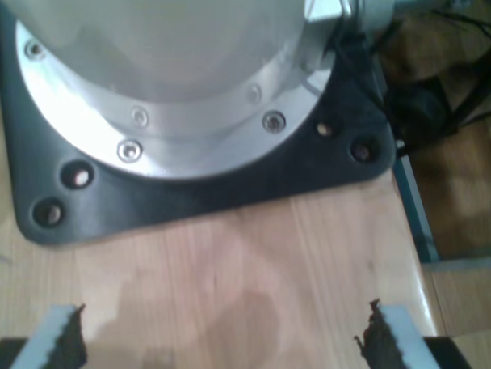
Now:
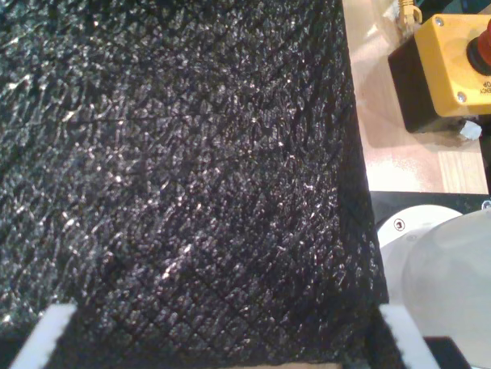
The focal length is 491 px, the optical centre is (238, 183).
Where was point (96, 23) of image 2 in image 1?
out of view
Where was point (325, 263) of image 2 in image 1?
out of view
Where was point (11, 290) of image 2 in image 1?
out of view
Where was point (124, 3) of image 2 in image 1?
out of view
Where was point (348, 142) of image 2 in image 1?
out of view
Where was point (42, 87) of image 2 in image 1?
out of view
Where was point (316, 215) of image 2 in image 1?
out of view
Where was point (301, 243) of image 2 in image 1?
out of view
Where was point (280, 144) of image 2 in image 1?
out of view
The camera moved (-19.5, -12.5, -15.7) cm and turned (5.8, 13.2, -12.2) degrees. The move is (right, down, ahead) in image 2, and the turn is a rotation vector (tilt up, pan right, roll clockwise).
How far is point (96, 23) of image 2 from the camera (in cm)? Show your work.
Match in image 1: out of view, so can't triangulate
Estimated depth ≈ 23.8 cm
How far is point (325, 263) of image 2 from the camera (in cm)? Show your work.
Match in image 1: out of view, so can't triangulate
Estimated depth ≈ 23.4 cm
